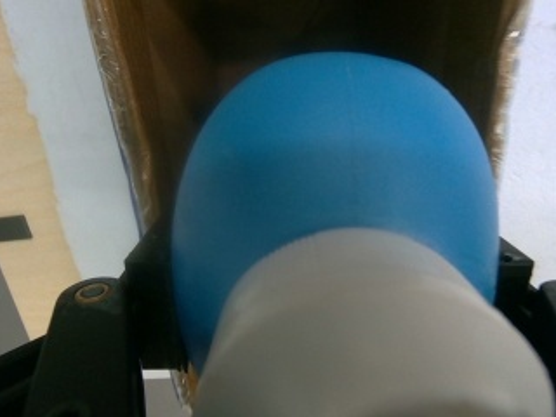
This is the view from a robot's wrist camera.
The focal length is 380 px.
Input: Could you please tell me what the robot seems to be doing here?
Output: The gripper seems to be holding a bottle-like object over an open box, either placing it inside or lifting it out.
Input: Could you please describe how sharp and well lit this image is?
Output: The image is somewhat soft and grainy, with the inside of the box in dark shadow and the surfaces on either side brighter.
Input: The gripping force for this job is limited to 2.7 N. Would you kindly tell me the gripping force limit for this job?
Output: The gripping force limit is 2.7 N.
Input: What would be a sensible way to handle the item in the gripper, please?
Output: Hold it firmly but gently around its rounded sides, so that it neither slips nor gets squashed.
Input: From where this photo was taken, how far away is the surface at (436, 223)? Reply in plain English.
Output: In camera coordinates, the surface at (436, 223) has a depth of 0.078 meters.
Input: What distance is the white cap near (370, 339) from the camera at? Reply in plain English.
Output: The distance from the camera to the white cap near (370, 339) is 0.052 meters.
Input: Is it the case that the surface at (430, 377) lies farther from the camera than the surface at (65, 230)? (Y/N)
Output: N
